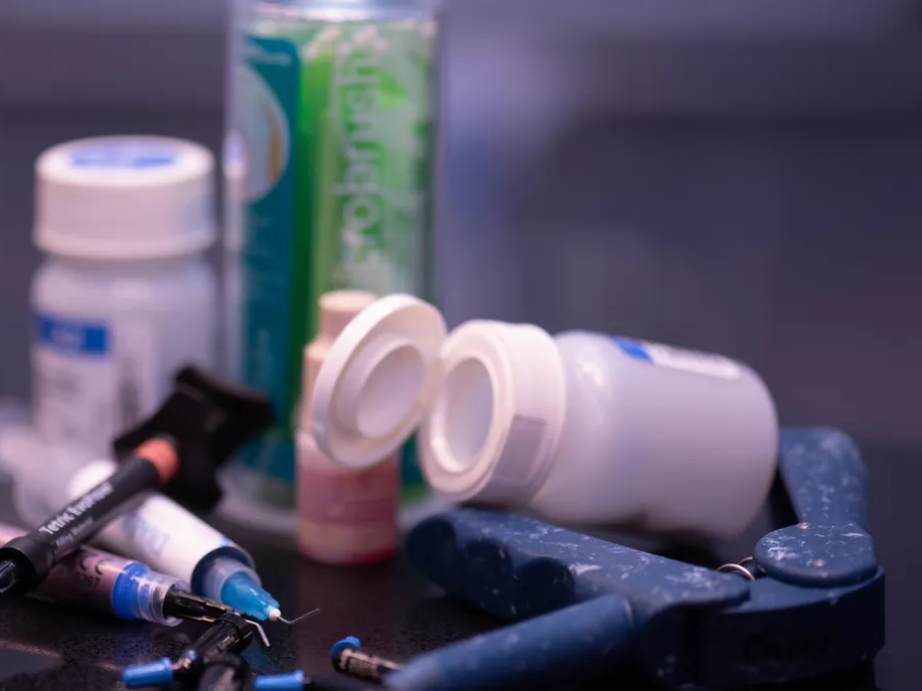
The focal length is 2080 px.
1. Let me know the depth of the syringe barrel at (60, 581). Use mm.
Around 450 millimetres
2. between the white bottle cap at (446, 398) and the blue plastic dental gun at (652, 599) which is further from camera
The white bottle cap
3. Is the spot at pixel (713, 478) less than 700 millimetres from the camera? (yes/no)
Yes
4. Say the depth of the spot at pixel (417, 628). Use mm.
Around 450 millimetres
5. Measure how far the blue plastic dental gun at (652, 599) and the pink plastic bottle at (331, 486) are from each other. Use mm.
Around 90 millimetres
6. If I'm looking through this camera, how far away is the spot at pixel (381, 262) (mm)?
Around 492 millimetres
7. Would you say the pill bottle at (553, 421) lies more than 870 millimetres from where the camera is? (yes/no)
No
